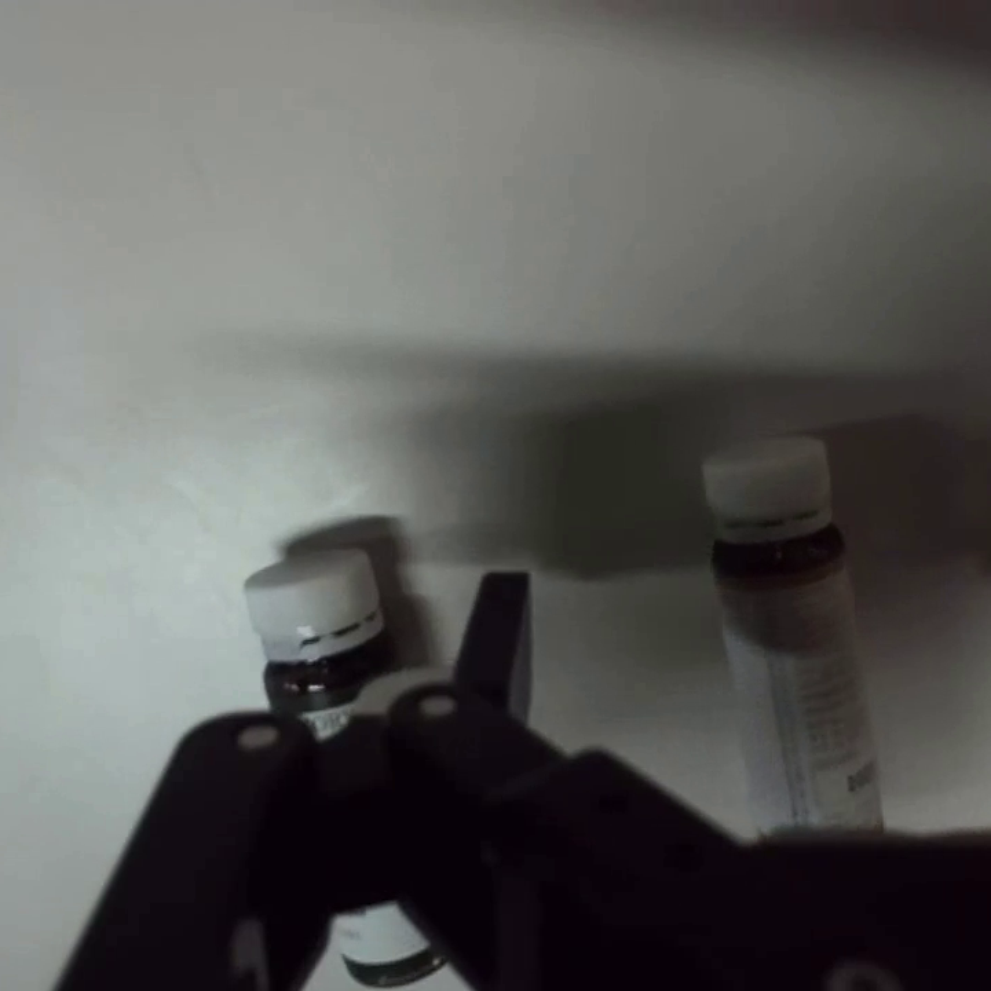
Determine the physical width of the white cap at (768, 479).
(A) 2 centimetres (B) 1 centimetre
(A) 2 centimetres
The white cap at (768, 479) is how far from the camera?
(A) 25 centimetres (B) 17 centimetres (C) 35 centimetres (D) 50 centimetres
(B) 17 centimetres
